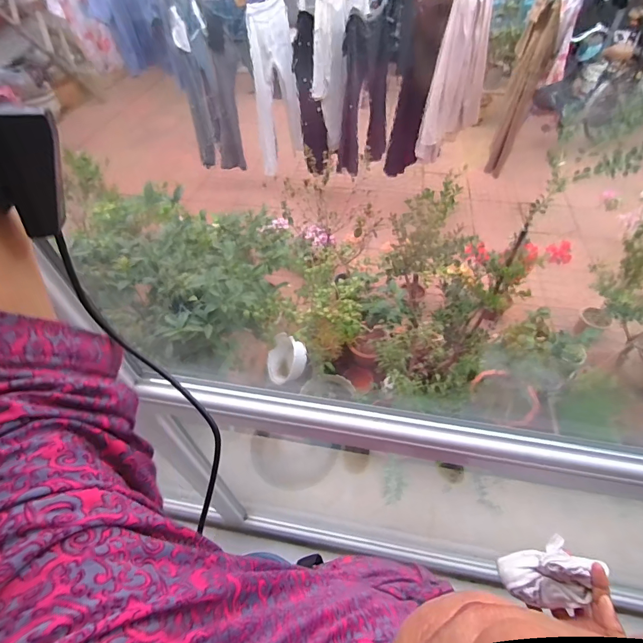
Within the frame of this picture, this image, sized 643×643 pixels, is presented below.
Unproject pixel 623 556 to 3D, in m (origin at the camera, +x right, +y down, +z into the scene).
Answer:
(1.105, 0.860, 1.375)

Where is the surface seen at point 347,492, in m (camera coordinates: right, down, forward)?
(0.106, 0.708, 1.553)

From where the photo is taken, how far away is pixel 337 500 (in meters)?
1.545

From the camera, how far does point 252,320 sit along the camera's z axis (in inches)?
56.89

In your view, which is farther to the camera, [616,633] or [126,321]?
[126,321]

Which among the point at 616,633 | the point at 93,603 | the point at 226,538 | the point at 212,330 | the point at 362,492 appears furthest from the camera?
the point at 362,492

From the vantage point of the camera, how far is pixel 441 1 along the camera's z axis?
2.187 m

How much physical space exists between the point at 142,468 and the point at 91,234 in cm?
151.8

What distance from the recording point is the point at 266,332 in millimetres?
1471

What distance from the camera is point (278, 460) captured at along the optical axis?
1.640 metres

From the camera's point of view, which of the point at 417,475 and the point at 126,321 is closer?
the point at 126,321

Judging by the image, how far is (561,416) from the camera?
1.568 metres

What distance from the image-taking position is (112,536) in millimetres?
200

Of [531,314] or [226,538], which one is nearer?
[226,538]

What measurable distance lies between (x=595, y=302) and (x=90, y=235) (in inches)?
106.99

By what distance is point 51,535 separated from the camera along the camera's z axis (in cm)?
17.9

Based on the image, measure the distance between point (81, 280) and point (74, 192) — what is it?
4.195ft

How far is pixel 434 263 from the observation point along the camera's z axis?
137.8 centimetres

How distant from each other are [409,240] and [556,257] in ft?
4.383

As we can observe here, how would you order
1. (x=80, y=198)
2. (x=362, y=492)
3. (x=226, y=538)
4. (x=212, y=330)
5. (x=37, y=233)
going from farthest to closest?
(x=80, y=198), (x=362, y=492), (x=226, y=538), (x=212, y=330), (x=37, y=233)

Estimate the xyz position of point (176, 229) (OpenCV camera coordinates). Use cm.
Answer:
(-57.6, -36.6, 149.5)

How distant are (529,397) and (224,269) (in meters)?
1.517

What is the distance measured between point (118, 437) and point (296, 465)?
4.968 feet
